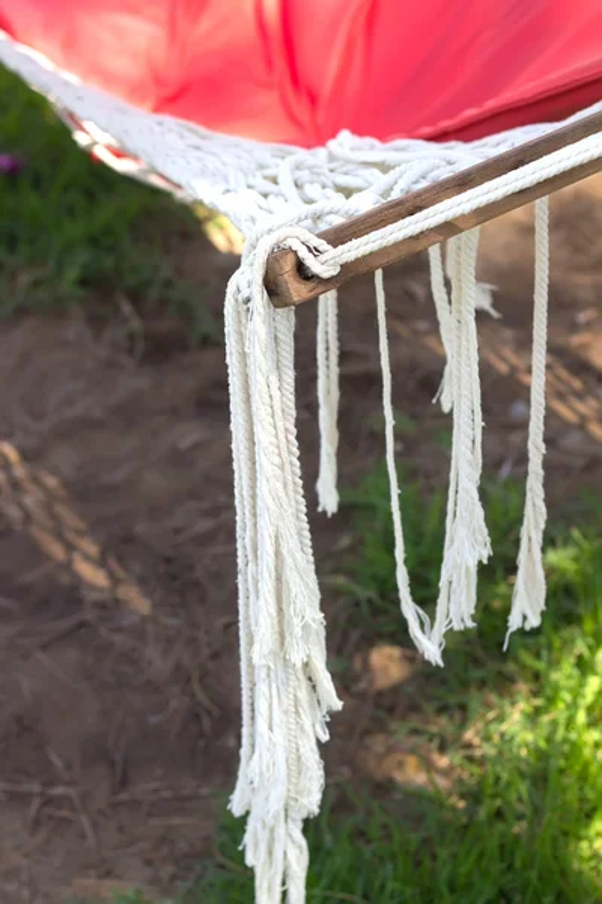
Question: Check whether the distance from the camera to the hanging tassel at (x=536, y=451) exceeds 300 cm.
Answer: no

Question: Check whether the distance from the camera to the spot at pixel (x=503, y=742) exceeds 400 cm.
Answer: no

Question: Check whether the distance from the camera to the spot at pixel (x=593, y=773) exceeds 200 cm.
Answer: no

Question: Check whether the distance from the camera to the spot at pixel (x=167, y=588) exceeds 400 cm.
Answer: no

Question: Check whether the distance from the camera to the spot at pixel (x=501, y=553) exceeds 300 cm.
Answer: no

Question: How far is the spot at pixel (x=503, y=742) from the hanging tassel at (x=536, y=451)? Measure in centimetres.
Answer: 45.5 cm

